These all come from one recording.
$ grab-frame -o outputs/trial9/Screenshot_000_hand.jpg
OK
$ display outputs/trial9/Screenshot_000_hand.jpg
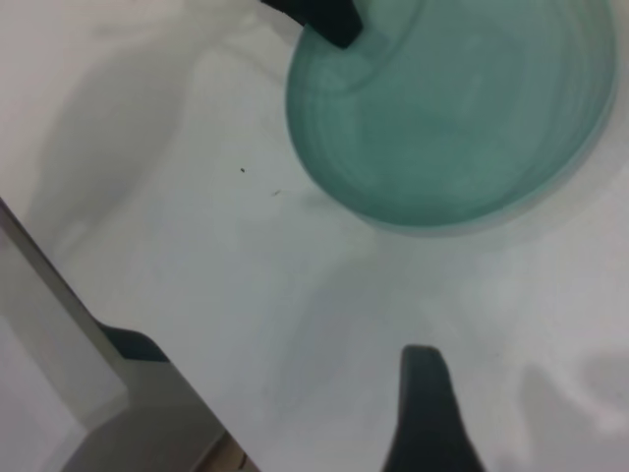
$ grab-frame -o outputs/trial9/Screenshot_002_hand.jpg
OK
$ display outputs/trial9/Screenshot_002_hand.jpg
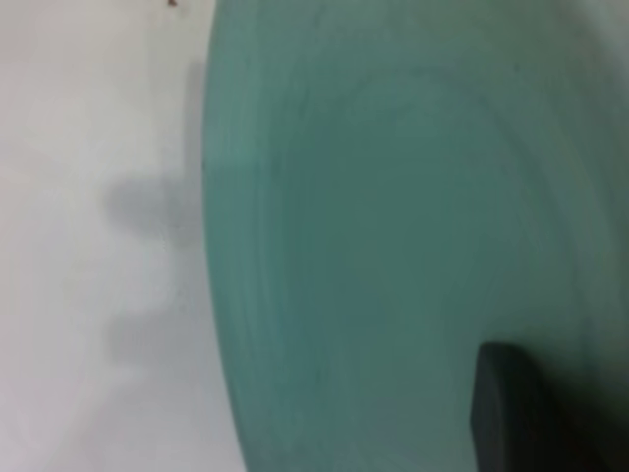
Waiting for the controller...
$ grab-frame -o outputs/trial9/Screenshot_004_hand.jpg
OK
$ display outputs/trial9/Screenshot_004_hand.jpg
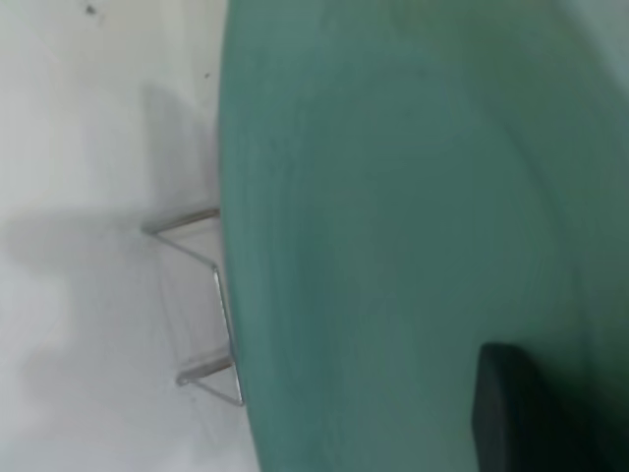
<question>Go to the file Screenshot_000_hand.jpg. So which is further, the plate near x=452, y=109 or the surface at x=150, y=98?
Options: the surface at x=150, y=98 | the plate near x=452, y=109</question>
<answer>the surface at x=150, y=98</answer>
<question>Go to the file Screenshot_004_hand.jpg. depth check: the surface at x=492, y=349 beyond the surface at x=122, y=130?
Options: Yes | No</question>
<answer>No</answer>
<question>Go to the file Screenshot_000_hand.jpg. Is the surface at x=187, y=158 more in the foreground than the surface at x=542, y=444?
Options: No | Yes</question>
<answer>No</answer>
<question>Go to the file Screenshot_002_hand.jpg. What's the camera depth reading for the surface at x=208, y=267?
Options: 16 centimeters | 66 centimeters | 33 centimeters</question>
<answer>33 centimeters</answer>
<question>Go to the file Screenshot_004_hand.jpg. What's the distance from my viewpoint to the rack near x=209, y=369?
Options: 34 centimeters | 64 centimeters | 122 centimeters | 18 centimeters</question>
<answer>34 centimeters</answer>
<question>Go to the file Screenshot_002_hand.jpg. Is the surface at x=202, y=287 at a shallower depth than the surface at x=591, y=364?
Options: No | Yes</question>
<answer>No</answer>
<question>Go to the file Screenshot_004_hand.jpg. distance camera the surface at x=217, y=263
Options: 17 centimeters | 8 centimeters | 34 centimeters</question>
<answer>34 centimeters</answer>
